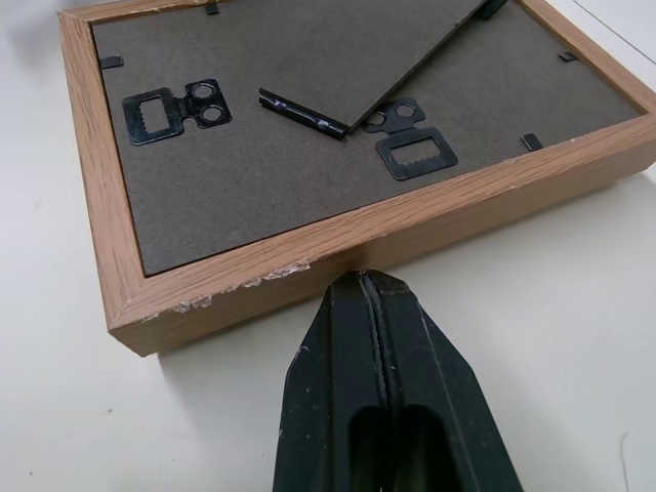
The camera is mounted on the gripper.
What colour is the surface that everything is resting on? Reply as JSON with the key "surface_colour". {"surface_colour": "white"}
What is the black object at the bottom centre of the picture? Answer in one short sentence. It is the gripper, with its tapered black fingers.
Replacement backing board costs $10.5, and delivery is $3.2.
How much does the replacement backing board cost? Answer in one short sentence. The replacement backing board costs $10.5.
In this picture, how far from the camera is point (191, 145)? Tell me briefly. About 108 mm from the camera.
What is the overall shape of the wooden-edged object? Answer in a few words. A flat rectangle
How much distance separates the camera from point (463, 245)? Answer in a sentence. The camera is 128 mm from point (463, 245).
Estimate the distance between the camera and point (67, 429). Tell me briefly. 95 mm or so.
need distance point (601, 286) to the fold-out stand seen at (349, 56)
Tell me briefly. Approximately 107 mm.
